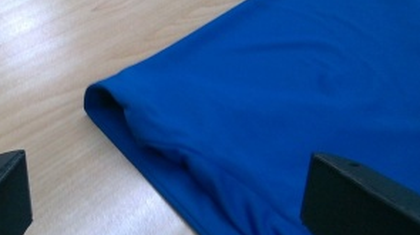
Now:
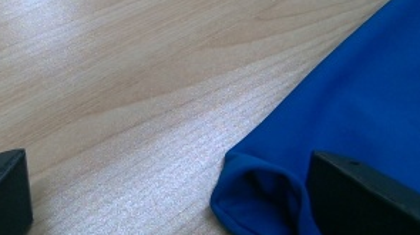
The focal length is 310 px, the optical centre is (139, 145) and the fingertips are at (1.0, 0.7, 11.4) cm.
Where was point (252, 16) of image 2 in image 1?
[141, 38]
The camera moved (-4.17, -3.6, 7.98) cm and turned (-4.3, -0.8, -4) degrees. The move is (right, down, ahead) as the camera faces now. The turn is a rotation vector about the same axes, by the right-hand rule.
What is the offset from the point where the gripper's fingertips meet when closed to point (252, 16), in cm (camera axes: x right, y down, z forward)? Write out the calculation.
Same point in image 1: (141, 38)
Lens distortion: small
With the camera's turn undone = (141, 38) rotated by (4.3, 0.8, 4) degrees = (154, 12)
Disparity in x = 154 - 252 = -98 px
Pixels from centre = 154 - 139 = 15 px
Depth = (focal length * move right - pixels from centre * move ahead) / disparity = (310 * (-4.17) - 15 * 7.98) / (-98) = (-1292.7 - 119.7) / (-98) = -1412.4 / (-98) = 14.4 cm
Right of the camera = (x - centre x) * depth / focal length = (252 - 139) * 14.4 / 310 = 5.2 cm
Down from the camera = (y - centre y) * depth / focal length = (16 - 145) * 14.4 / 310 = -6.0 cm
Offset = (right, down, depth) - fingertips = (5.2, -6.0, 14.4) - (1.0, 0.7, 11.4) = (4.2, -6.7, 3.0) cm
Between the fingers? no
